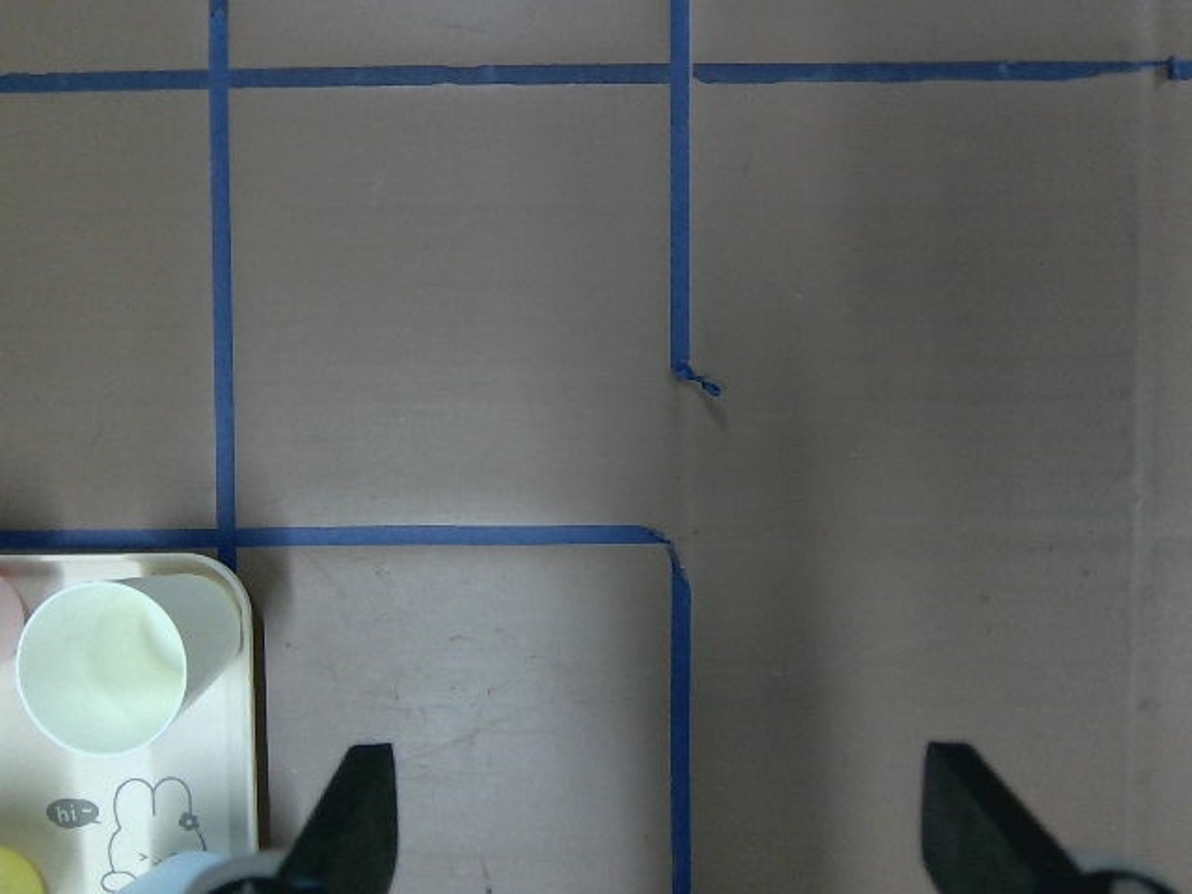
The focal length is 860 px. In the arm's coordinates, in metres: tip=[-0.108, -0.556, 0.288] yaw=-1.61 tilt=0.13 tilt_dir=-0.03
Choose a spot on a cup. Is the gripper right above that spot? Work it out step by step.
Cup: pixel (114, 652)
Going straight down, the gripper lands at: (631, 570)
Gap right in the image ≈ -0.267 m
Gap up in the image ≈ -0.036 m
Image right, in the arm's axes = (cos(yaw), sin(yaw)) = (cos(-1.61), sin(-1.61)) = (-0.039, -0.999)
Image up, in the arm's axes = (-sin(yaw), cos(yaw)) = (0.999, -0.039)
Move = gap right × image right + gap up × image up = -0.267 × (-0.039, -0.999) + (-0.036) × (0.999, -0.039) = (-0.026, 0.268) m
Target = tip + move = (-0.108, -0.556) + (-0.026, 0.268) = (-0.134, -0.288) m
Distance to move = √((-0.026)² + 0.268²) = 0.269 m
Lined up (within 0.02 m)? 0.269 ≥ 0.02, so no
